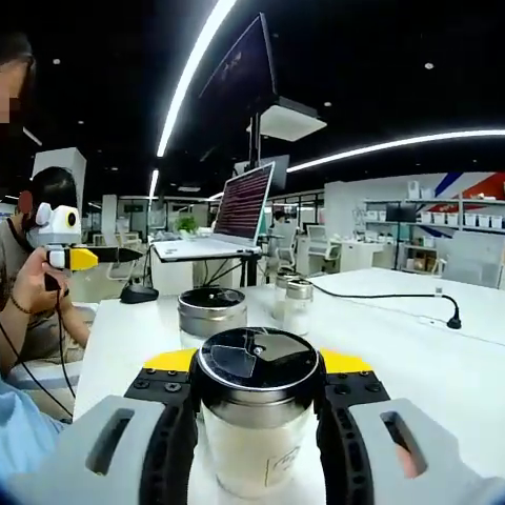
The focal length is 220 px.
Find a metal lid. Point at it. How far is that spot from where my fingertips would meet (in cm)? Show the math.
Where the fingertips would meet: pixel (277, 342), depth: about 12.8 cm
Metal lid: pixel (213, 311), depth: about 14.6 cm
Ahead = object depth - fingertip depth = 14.6 - 12.8 = 1.8 cm
Right of the fingertips: about -4.3 cm
Down from the fingertips: about -1.4 cm
Distance = sqrt(ahead^2 + right^2 + down^2) = sqrt(1.8^2 + (-4.3)^2 + (-1.4)^2) = 4.9 cm
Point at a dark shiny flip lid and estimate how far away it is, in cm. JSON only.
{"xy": [256, 363], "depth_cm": 8.6}
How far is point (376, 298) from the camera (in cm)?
55.1
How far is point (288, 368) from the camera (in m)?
0.08
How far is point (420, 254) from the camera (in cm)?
419.7
